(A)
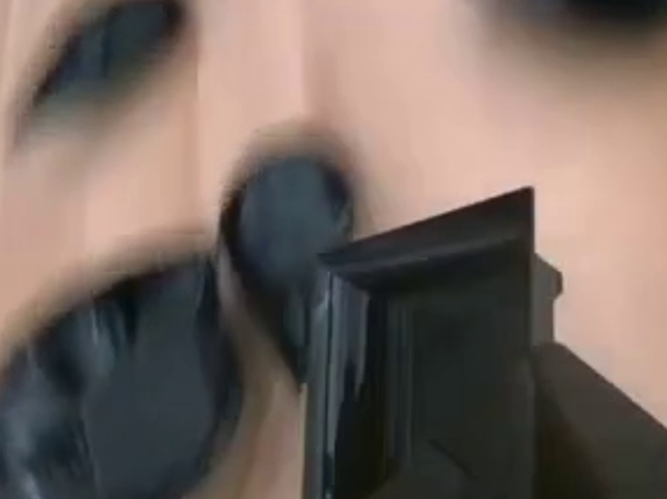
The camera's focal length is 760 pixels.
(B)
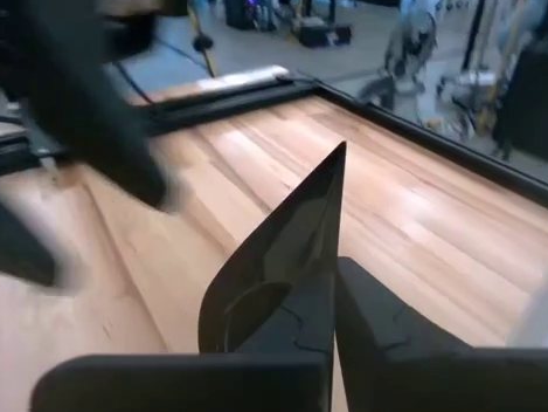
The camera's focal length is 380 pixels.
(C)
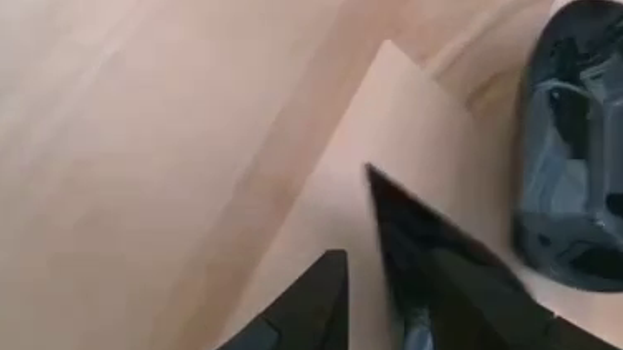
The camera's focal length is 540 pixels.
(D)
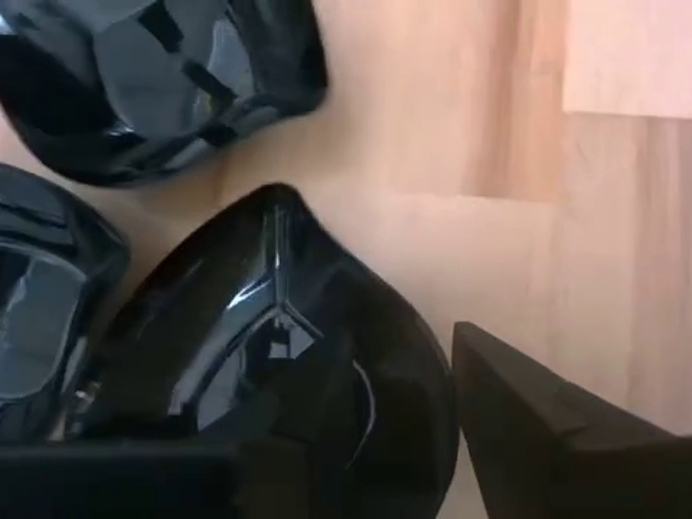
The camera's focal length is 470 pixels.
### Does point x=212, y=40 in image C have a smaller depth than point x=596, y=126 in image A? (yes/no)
yes

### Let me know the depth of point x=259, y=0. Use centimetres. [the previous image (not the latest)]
12.3

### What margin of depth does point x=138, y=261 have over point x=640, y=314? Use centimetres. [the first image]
6.9

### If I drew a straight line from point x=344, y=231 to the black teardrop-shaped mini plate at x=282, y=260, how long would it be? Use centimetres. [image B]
24.9

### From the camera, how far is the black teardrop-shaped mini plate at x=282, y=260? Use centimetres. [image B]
12.1

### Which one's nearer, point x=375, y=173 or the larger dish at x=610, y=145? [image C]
point x=375, y=173

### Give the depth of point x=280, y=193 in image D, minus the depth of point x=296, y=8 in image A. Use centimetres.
-20.1

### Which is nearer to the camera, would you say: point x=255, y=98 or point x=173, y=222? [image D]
point x=255, y=98

